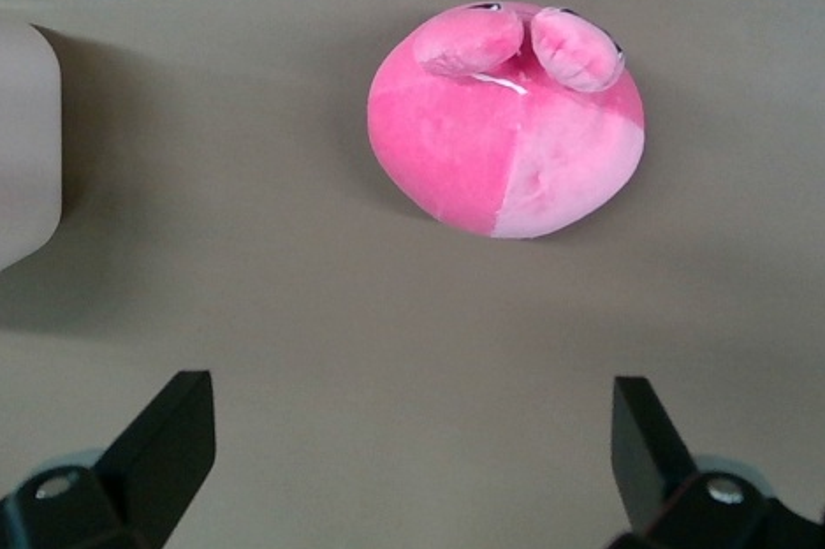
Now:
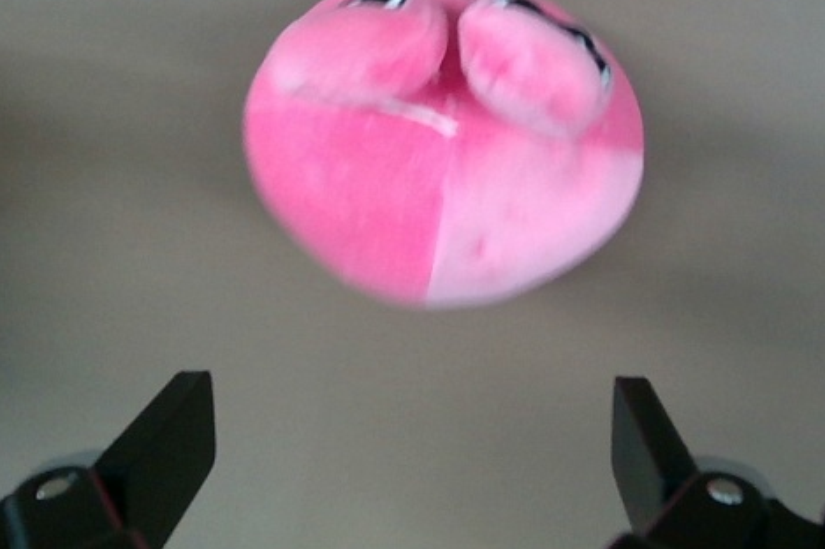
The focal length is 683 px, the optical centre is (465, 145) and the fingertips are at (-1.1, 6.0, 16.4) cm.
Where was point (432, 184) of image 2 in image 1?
[509, 129]
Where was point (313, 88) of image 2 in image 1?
[445, 58]
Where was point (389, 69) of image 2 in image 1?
[495, 44]
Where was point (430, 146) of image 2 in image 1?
[508, 104]
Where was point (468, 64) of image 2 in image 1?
[538, 45]
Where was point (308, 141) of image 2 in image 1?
[423, 106]
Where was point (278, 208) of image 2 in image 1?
[395, 159]
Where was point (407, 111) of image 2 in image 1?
[494, 80]
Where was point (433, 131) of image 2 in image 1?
[512, 91]
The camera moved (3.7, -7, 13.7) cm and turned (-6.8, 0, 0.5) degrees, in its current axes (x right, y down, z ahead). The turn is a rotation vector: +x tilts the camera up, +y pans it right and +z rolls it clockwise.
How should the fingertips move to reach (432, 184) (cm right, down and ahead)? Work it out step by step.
Match in image 1: (509, 129)
Lens distortion: small
With the camera's turn undone = (509, 129) rotated by (6.8, 0, -0.5) degrees = (509, 47)
Disparity in y = 47 - 184 = -137 px
Pixels from centre = 47 - 145 = -98 px
Depth = (focal length × move down - pixels from centre × move ahead) / disparity = (683 × (-7) - (-98) × 13.7) / (-137) = (-4781 - (-1342.6)) / (-137) = -3438.4 / (-137) = 25.1 cm
Right of the camera = (x - centre x) × depth / focal length = (432 - 465) × 25.1 / 683 = -1.2 cm
Down from the camera = (y - centre y) × depth / focal length = (184 - 145) × 25.1 / 683 = 1.4 cm
Offset = (right, down, depth) - fingertips = (-1.2, 1.4, 25.1) - (-1.1, 6.0, 16.4) = (-0.1, -4.6, 8.7) cm
Between the fingers? no
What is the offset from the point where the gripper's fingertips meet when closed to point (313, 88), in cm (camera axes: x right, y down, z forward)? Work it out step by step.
Match in image 1: (445, 58)
Lens distortion: small
With the camera's turn undone = (445, 58) rotated by (6.8, 0, -0.5) degrees = (443, -26)
Disparity in x = 443 - 313 = 130 px
Pixels from centre = 443 - 465 = -22 px
Depth = (focal length × move right - pixels from centre × move ahead) / disparity = (683 × 3.7 - (-22) × 13.7) / 130 = (2527.1 - (-301.4)) / 130 = 2828.5 / 130 = 21.8 cm
Right of the camera = (x - centre x) × depth / focal length = (313 - 465) × 21.8 / 683 = -4.9 cm
Down from the camera = (y - centre y) × depth / focal length = (88 - 145) × 21.8 / 683 = -1.8 cm
Offset = (right, down, depth) - fingertips = (-4.9, -1.8, 21.8) - (-1.1, 6.0, 16.4) = (-3.8, -7.8, 5.4) cm
Between the fingers? no
